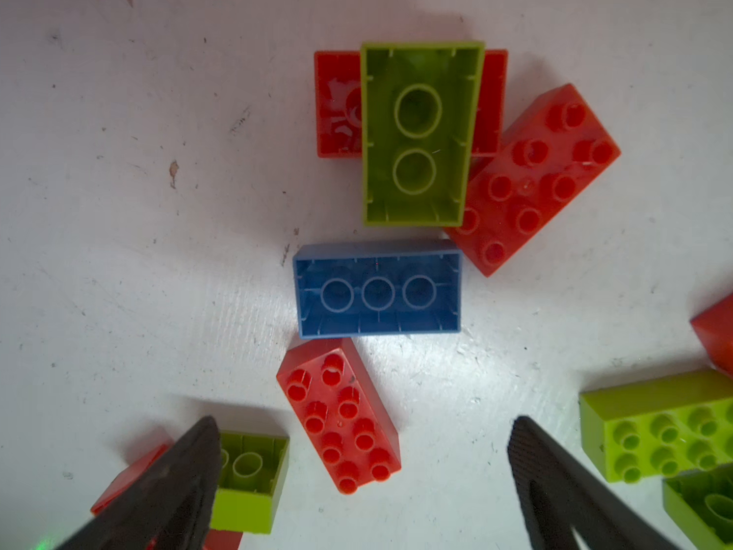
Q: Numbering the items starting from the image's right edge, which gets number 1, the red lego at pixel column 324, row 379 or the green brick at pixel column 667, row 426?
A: The green brick
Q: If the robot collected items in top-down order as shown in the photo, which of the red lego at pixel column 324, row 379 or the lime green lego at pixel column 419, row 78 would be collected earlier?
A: The lime green lego
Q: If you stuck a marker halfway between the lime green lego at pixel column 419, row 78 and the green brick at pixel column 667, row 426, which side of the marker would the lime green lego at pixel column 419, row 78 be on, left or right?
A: Left
